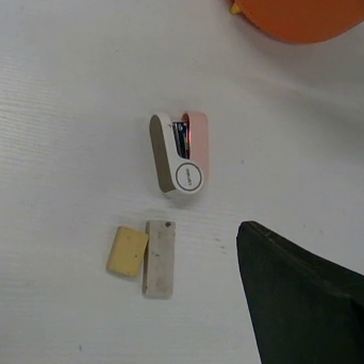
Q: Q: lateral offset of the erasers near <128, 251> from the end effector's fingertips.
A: right: 0.8 cm
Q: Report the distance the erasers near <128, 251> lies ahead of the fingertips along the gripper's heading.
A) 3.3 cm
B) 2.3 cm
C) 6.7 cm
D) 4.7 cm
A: C
